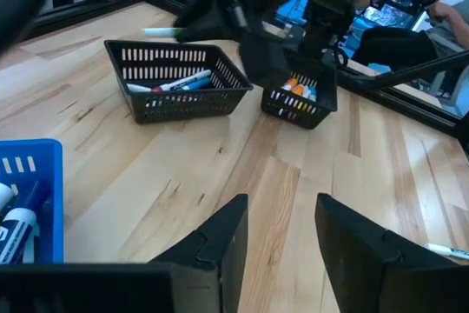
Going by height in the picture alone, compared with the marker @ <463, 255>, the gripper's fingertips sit higher.
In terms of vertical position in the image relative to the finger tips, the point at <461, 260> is further down.
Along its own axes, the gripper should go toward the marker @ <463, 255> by 23.8 centimeters to the right and 16.9 centimeters down.
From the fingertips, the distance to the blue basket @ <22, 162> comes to 21.0 centimeters.
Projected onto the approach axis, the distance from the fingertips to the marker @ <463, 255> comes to 18.3 centimeters.
